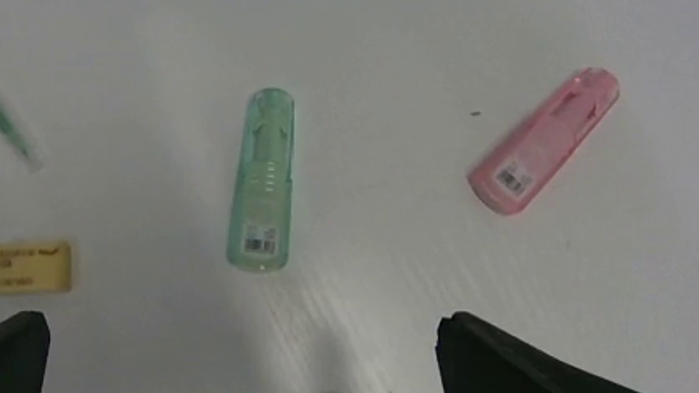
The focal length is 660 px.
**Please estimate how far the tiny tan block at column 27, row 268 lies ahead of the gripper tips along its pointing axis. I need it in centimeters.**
Roughly 9.9 centimeters

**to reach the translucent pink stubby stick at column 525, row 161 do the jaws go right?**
Yes

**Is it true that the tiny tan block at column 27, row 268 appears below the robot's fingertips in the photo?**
No

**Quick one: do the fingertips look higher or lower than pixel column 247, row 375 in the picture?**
Higher

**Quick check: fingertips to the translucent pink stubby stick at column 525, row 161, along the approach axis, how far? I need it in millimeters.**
Roughly 137 millimeters

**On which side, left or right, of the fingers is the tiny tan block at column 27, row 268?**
Left

